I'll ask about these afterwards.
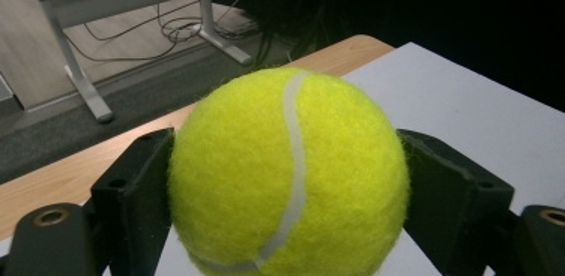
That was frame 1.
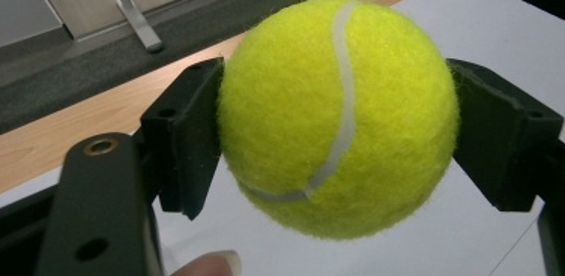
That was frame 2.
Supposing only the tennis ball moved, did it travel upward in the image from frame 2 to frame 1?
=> no
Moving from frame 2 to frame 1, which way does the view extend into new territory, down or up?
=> up
